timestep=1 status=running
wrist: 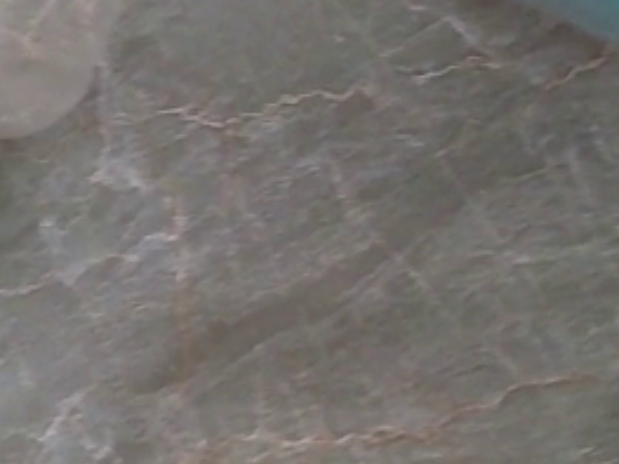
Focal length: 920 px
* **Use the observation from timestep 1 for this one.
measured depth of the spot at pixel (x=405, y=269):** 18 cm
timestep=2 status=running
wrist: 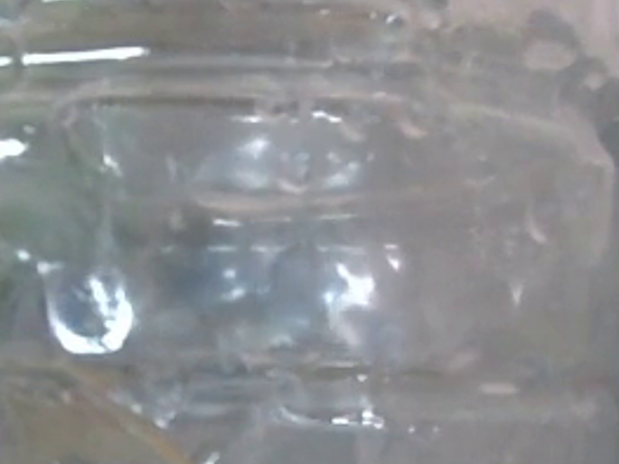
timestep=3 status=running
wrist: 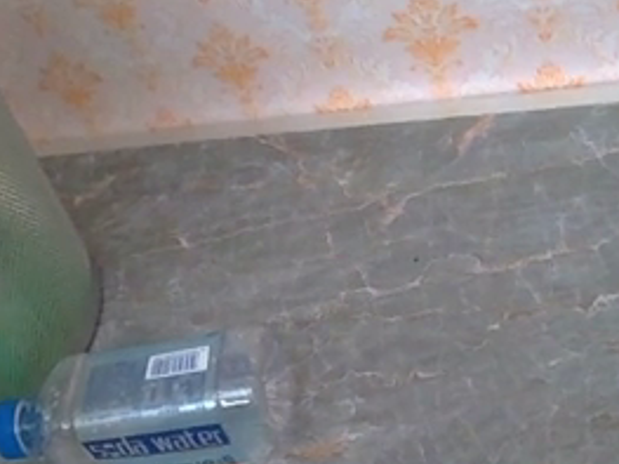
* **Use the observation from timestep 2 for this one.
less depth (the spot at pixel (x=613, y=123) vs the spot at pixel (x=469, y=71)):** the spot at pixel (x=469, y=71)
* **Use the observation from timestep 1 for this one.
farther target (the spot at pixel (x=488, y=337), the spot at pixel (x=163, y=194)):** the spot at pixel (x=163, y=194)
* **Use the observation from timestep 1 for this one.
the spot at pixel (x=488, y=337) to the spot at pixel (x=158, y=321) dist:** 7 cm
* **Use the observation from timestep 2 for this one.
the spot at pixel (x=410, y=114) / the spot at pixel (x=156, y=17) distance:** 3 cm
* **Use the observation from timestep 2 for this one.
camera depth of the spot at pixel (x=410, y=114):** 9 cm
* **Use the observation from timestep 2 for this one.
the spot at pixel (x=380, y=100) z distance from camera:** 9 cm
